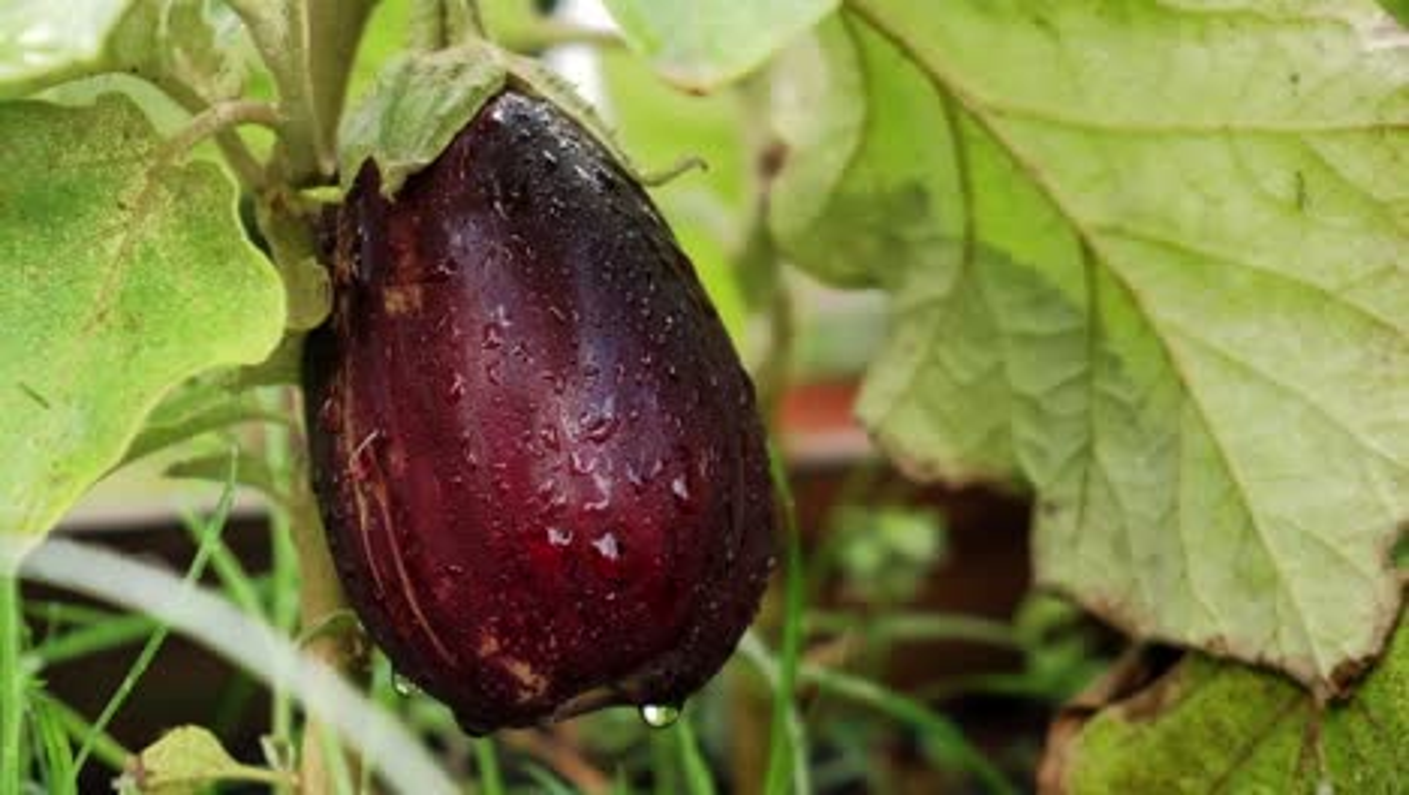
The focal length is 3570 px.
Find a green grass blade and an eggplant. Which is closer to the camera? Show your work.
Green grass blade: pixel (164, 630), depth ≈ 82.0 cm
Eggplant: pixel (534, 435), depth ≈ 74.4 cm
Depths: 74.4 < 82.0
Answer: eggplant
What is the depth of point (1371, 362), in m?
0.847
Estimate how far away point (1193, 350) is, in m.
0.886
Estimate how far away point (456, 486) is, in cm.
74.6
